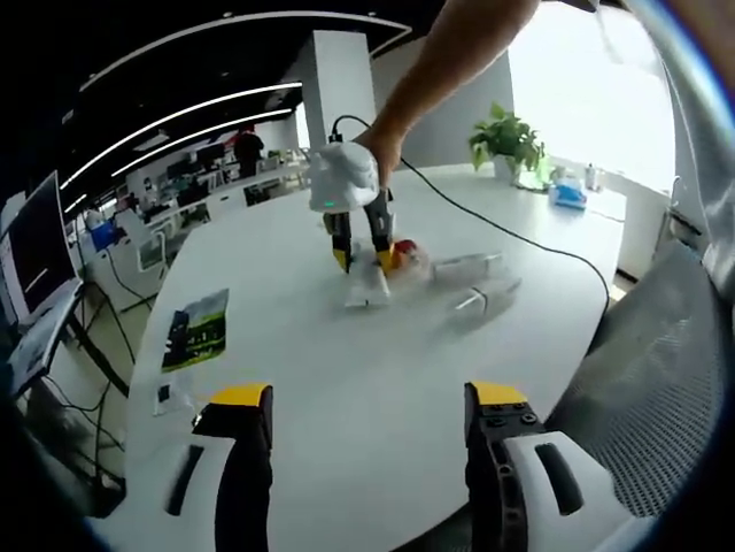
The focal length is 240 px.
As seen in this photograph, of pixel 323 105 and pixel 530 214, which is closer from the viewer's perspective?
pixel 530 214

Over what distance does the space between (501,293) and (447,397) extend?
0.146 m

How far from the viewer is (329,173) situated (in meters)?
0.224

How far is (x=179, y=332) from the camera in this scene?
279 millimetres

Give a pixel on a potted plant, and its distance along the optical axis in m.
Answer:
(505, 140), 0.818 m

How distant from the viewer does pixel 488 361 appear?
0.208 metres

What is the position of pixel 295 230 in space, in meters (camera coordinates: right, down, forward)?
(-0.192, -0.113, 0.586)

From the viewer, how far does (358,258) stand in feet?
1.281

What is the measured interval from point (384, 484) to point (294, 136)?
6366mm

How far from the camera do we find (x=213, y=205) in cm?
184.5

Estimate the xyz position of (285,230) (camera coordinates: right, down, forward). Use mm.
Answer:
(-223, -116, 595)

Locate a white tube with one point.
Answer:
(365,282)

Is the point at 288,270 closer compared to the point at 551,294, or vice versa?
the point at 551,294

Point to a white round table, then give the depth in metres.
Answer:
[345, 380], 0.213 metres

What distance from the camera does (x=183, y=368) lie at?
0.223 metres

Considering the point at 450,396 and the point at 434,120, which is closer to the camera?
the point at 450,396

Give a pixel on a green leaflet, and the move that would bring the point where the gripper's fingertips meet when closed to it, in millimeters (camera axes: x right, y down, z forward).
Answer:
(195,328), offset (-260, 28, 164)

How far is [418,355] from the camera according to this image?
229mm

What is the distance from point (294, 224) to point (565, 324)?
2.082ft

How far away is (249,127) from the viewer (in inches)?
178.59

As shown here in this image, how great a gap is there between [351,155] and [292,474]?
28.4cm
